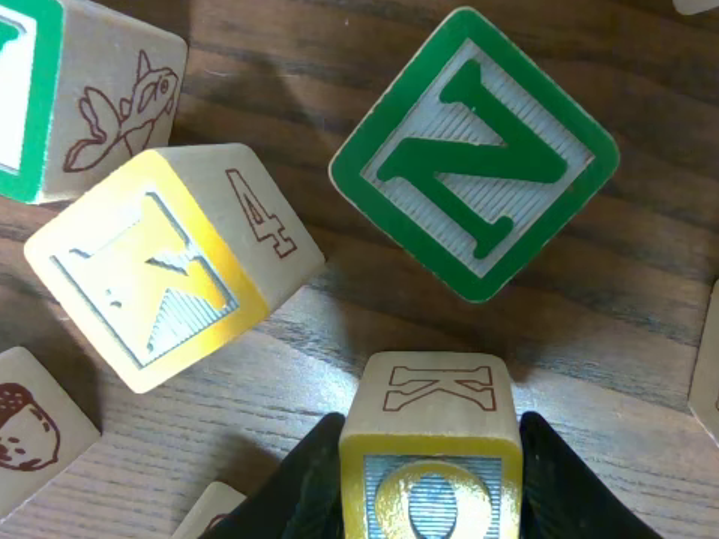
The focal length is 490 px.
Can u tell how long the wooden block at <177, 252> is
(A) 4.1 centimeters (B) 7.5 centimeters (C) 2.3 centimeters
(A) 4.1 centimeters
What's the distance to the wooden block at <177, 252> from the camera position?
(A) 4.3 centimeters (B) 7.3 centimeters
(B) 7.3 centimeters
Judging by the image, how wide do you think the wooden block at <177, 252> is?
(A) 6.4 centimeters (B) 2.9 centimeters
(B) 2.9 centimeters
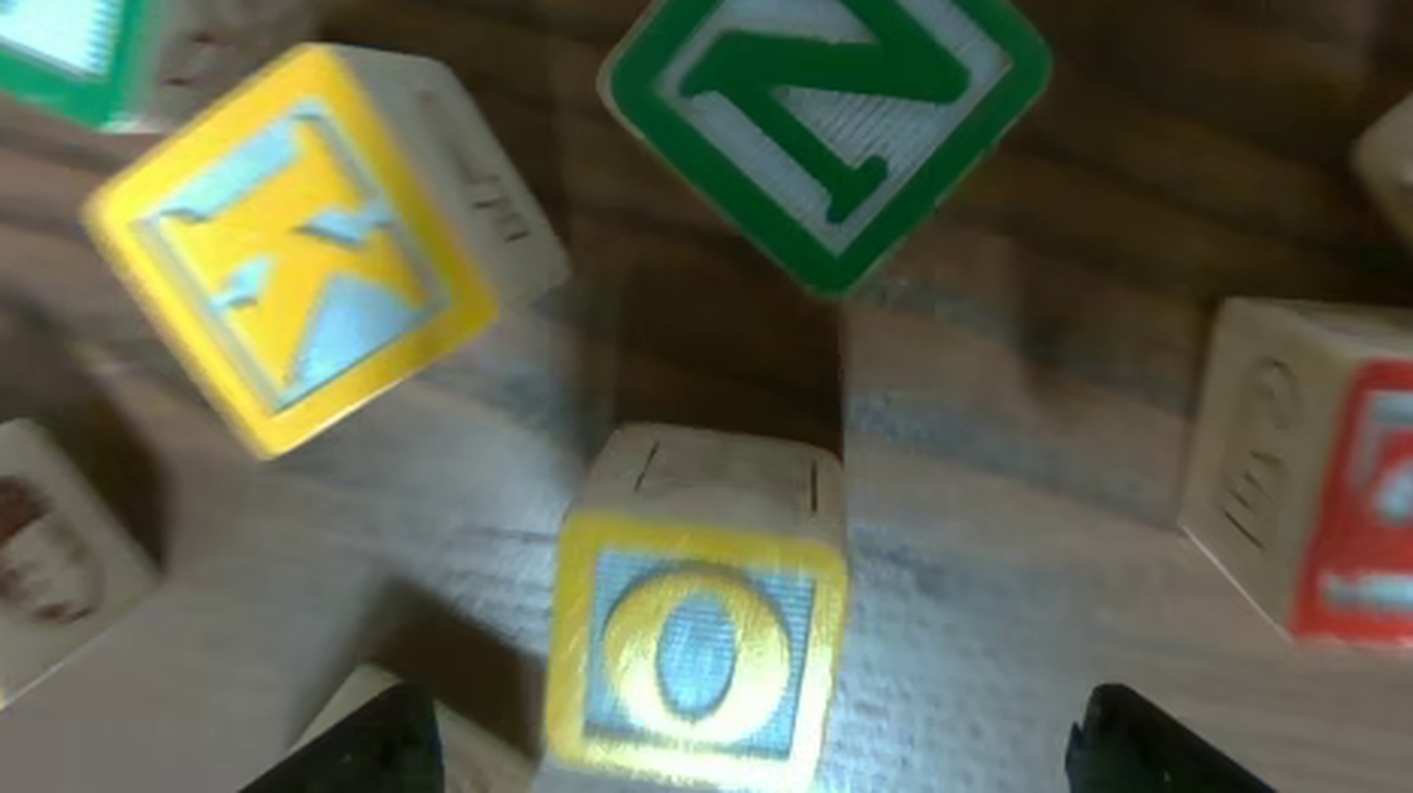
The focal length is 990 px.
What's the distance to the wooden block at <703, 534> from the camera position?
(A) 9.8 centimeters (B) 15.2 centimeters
(A) 9.8 centimeters
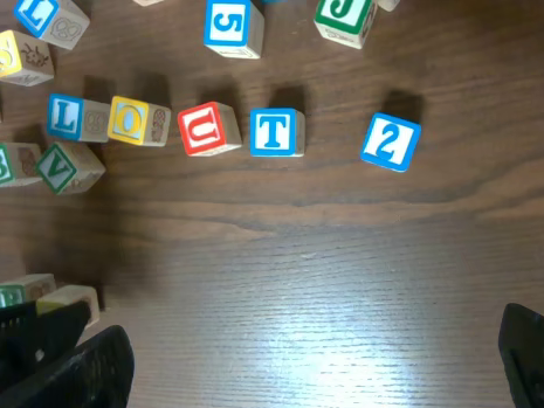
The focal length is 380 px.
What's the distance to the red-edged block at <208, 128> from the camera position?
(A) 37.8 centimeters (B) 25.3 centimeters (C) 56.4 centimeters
(B) 25.3 centimeters
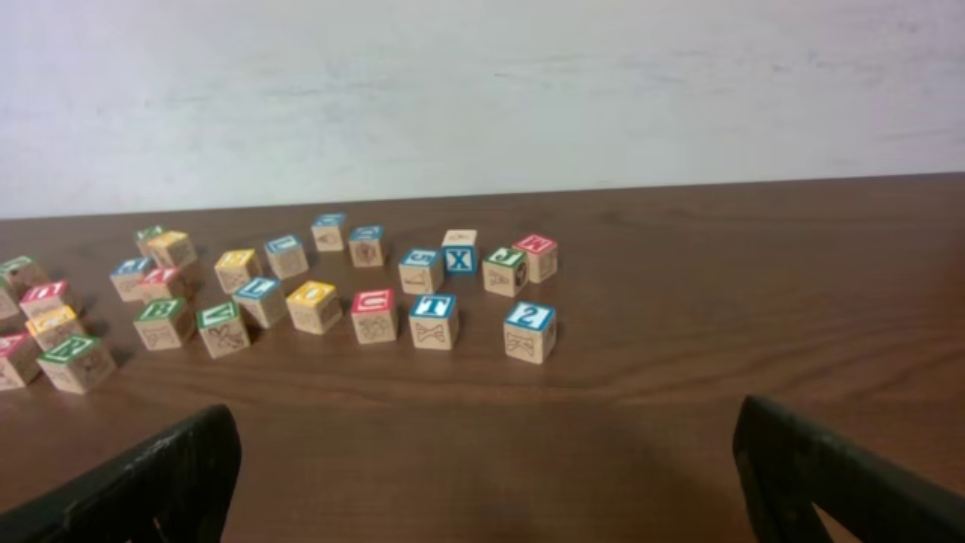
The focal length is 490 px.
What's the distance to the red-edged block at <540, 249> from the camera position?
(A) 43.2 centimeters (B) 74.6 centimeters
(A) 43.2 centimeters
